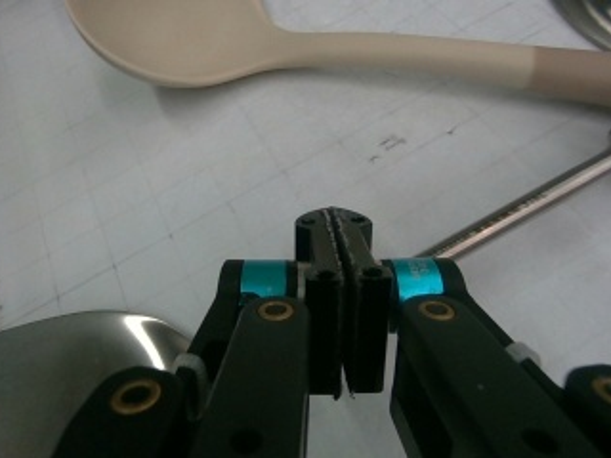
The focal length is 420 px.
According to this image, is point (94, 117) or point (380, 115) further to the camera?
point (94, 117)

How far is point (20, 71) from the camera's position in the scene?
0.21 metres

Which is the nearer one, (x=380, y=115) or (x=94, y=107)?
(x=380, y=115)

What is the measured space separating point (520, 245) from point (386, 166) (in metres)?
0.05

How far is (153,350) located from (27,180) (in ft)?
0.38

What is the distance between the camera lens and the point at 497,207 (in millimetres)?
138

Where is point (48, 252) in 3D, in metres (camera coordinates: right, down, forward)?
(-0.101, 0.009, 0.158)

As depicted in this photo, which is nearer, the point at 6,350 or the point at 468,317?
the point at 468,317

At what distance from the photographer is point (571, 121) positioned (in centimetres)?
14.7

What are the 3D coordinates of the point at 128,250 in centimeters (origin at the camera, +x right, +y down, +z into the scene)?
(-6.6, 0.8, 15.3)

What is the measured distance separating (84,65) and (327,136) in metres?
0.14

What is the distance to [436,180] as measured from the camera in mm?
145

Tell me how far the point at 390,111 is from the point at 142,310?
0.384 ft

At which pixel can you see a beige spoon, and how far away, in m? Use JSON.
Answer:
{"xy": [195, 39], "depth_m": 0.192}

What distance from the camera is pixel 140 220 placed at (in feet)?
0.52

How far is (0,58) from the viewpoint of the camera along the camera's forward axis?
220 mm

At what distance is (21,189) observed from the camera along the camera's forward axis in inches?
6.89

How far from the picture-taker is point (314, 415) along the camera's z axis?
119 millimetres
